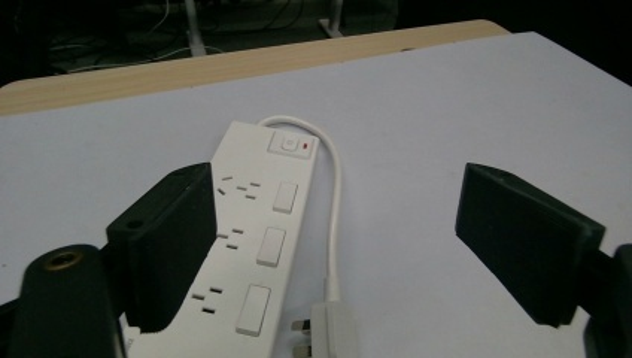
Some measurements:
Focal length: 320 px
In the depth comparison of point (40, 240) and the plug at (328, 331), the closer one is the plug at (328, 331).
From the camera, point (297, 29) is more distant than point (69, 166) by 167.0 cm.
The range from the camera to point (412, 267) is 25.1 cm.
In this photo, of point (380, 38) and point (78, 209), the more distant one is point (380, 38).
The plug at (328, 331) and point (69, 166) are 26.5 cm apart.
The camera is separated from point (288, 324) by 21.7 cm.
